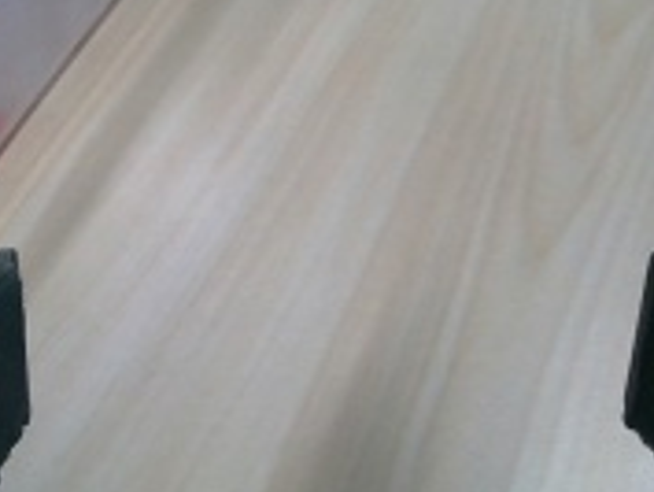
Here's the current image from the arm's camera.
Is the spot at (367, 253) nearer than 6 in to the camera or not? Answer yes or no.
No.

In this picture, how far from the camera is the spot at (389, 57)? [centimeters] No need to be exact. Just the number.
23

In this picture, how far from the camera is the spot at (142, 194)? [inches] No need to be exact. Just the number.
8

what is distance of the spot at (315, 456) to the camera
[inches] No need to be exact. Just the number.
7

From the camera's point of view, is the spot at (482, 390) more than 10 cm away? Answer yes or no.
Yes.

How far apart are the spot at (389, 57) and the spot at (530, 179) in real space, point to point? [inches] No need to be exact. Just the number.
2

